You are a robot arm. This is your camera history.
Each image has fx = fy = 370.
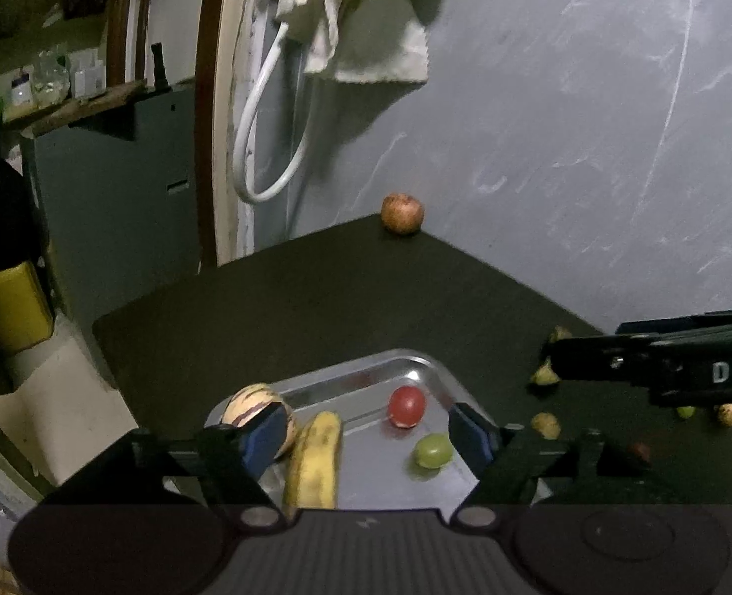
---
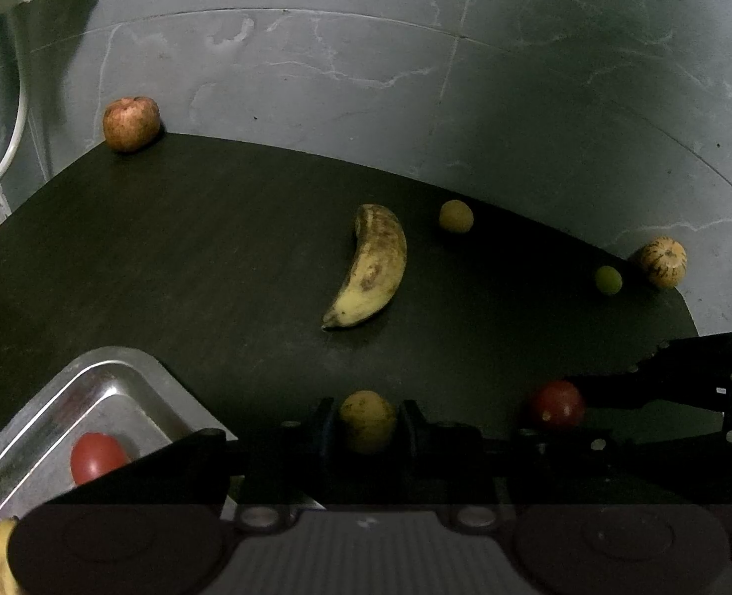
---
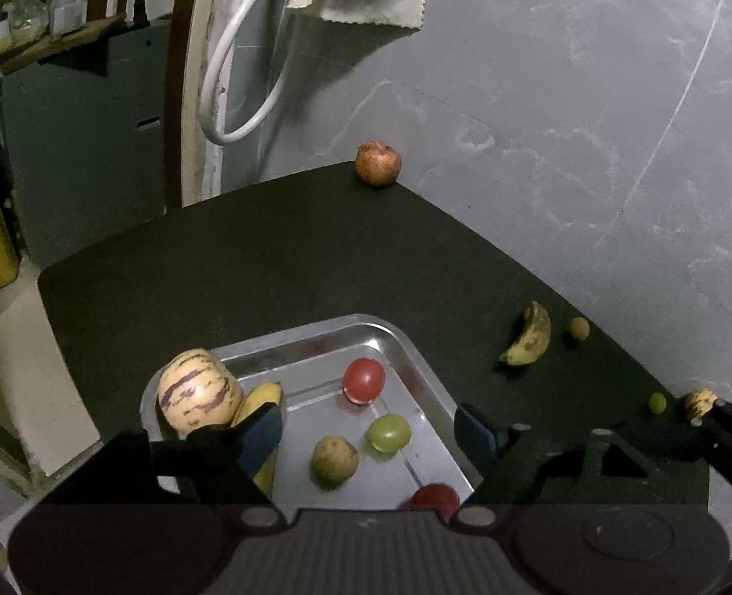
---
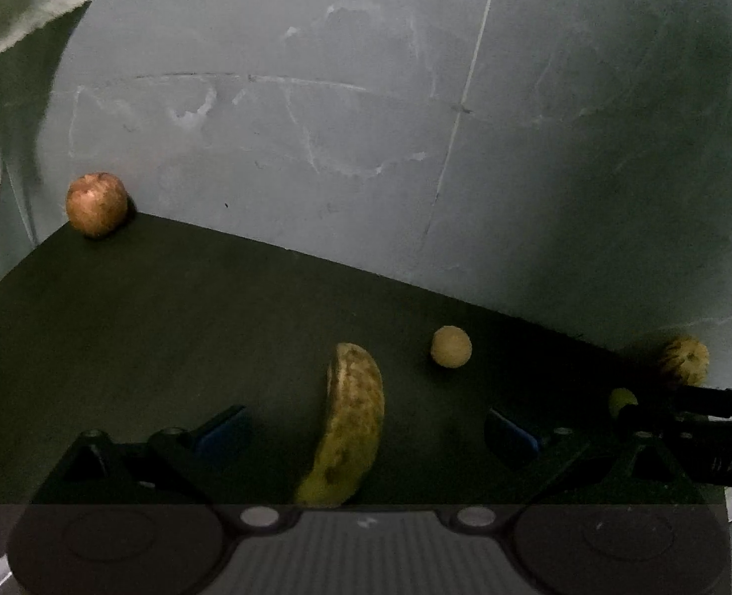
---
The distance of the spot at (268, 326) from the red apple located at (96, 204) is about 20.4 cm.
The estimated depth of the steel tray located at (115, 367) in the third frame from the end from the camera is 14.8 cm.
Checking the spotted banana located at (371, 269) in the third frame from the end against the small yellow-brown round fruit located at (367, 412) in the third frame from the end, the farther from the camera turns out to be the spotted banana.
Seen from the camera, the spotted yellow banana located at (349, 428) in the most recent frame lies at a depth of 16.4 cm.
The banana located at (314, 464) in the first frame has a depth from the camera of 20.2 cm.
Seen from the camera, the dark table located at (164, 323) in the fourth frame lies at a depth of 23.0 cm.
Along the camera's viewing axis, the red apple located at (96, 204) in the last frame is 25.7 cm out.
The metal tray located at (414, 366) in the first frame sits 31.9 cm from the camera.
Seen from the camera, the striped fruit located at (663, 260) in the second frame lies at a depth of 27.3 cm.
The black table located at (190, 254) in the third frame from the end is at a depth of 22.6 cm.
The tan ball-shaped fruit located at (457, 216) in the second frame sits 26.4 cm from the camera.
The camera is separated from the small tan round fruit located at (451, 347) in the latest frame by 22.5 cm.
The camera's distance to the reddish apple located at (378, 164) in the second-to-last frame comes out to 47.1 cm.
